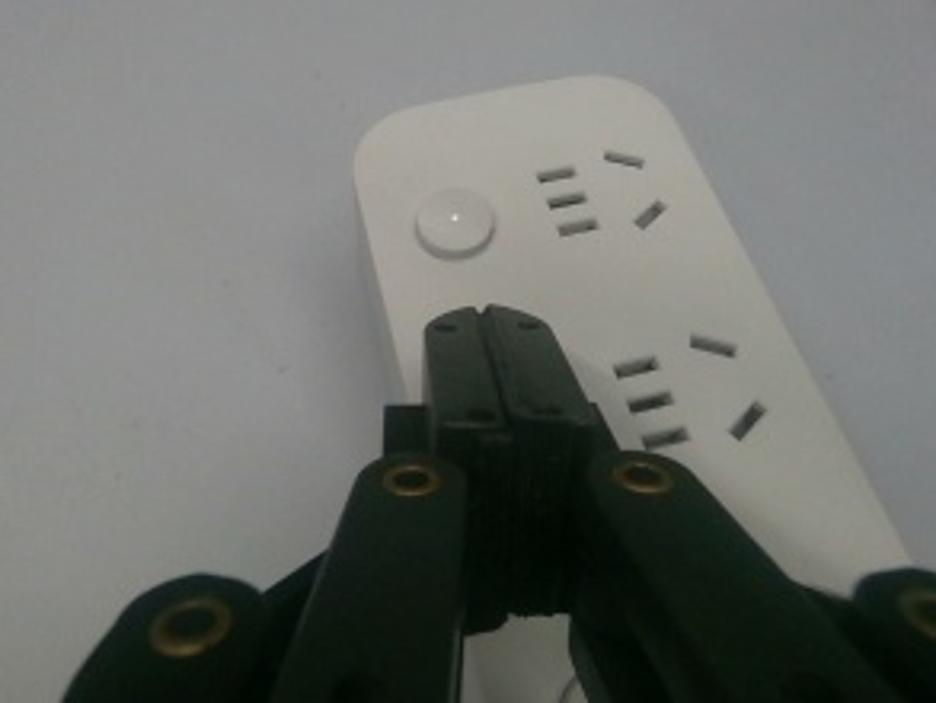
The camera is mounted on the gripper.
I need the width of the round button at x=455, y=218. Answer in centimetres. About 1.5 centimetres.
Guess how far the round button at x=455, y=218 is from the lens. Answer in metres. About 0.138 metres.
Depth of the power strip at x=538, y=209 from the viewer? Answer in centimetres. About 14.2 centimetres.
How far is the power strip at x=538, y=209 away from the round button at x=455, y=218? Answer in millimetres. About 18 millimetres.
